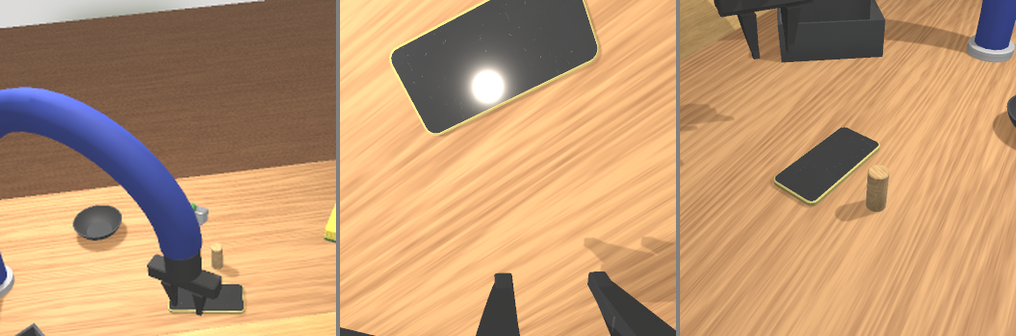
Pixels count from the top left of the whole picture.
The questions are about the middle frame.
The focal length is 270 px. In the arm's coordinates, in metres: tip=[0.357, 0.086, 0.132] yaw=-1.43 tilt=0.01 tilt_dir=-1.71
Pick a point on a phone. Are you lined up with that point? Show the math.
Phone: pixel (497, 50)
Where the gripper would land: (521, 197)
Gap right in the image ≈ -0.023 m
Gap up in the image ≈ 0.122 m
Image right, in the arm's axes = (cos(yaw), sin(yaw)) = (cos(-1.43), sin(-1.43)) = (0.140, -0.990)
Image up, in the arm's axes = (-sin(yaw), cos(yaw)) = (0.990, 0.140)
Move = gap right × image right + gap up × image up = -0.023 × (0.140, -0.990) + 0.122 × (0.990, 0.140) = (0.118, 0.040) m
New position = tip + move = (0.357, 0.086) + (0.118, 0.040) = (0.475, 0.126) m
Length of the move = √(0.118² + 0.040²) = 0.125 m
Lined up (within 0.02 m)? 0.125 ≥ 0.02, so no
